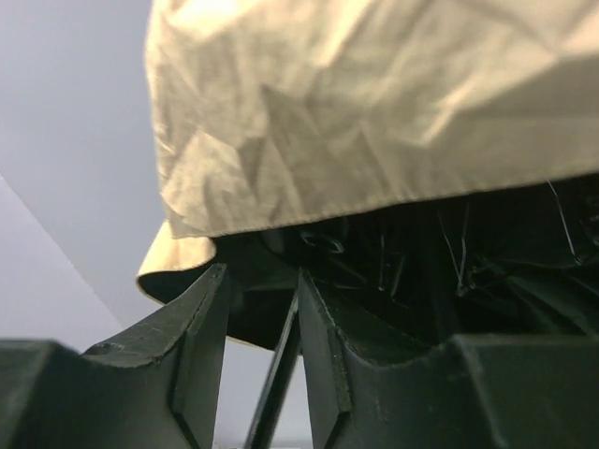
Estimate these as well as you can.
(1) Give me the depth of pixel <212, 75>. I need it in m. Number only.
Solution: 0.102
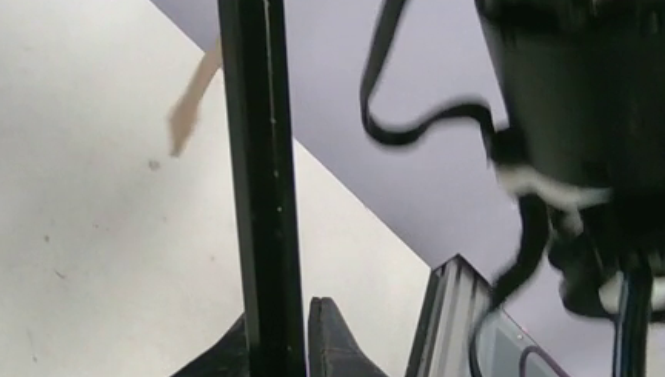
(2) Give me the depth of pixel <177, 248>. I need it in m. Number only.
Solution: 0.549
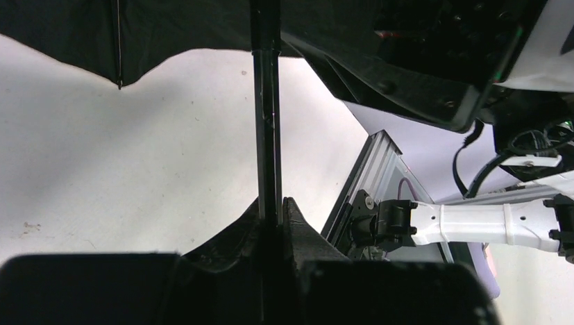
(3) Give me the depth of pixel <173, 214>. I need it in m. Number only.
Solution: 0.431
